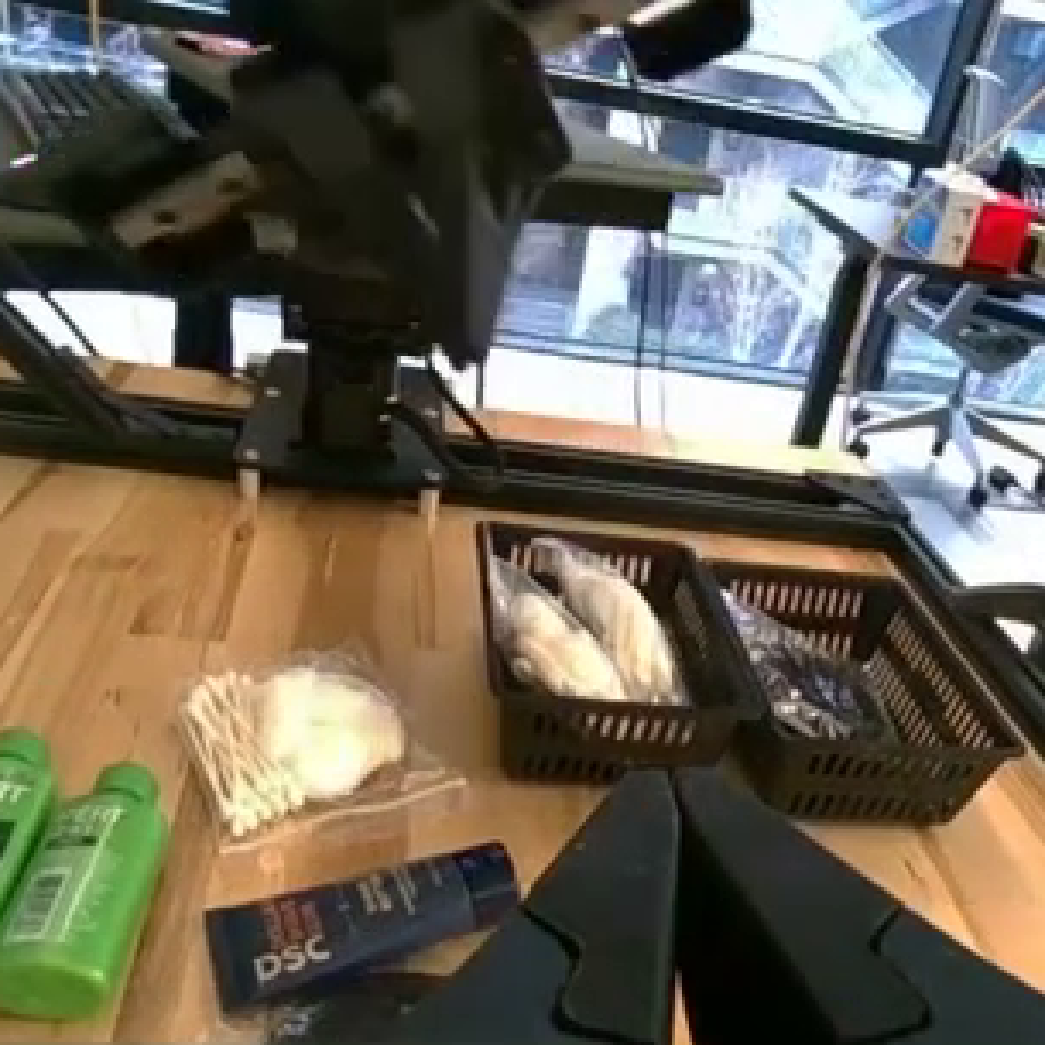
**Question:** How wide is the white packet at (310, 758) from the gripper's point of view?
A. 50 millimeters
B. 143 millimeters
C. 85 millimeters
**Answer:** C. 85 millimeters

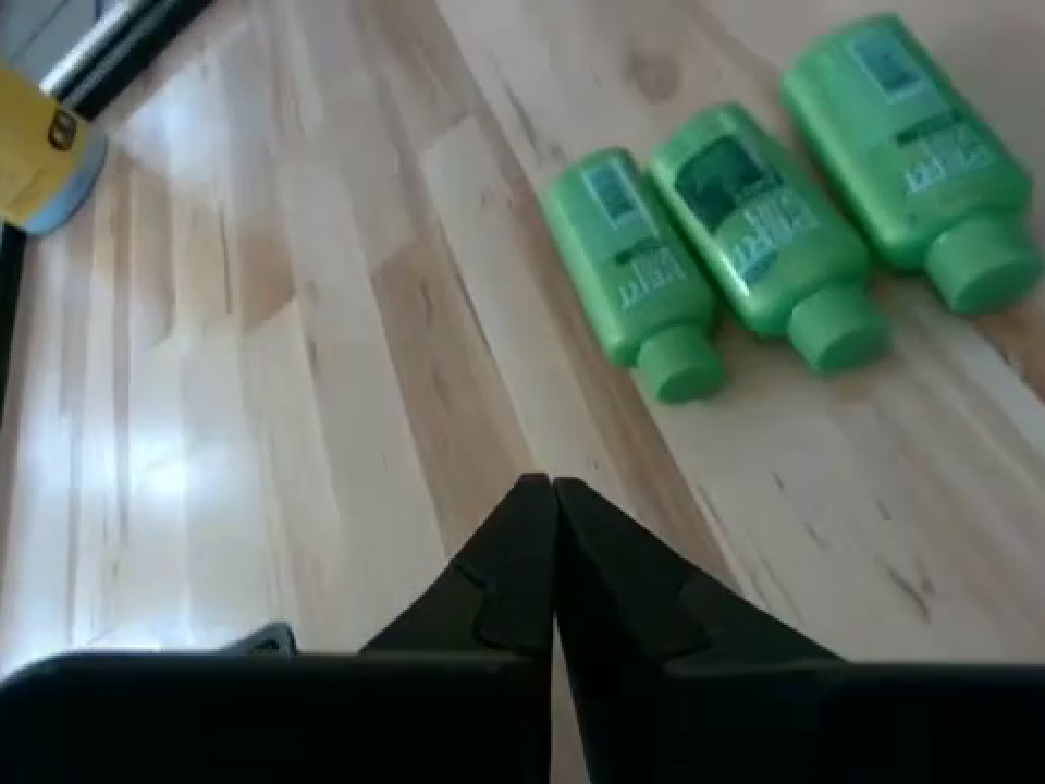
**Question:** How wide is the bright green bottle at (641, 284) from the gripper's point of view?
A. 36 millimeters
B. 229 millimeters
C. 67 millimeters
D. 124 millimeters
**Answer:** A. 36 millimeters

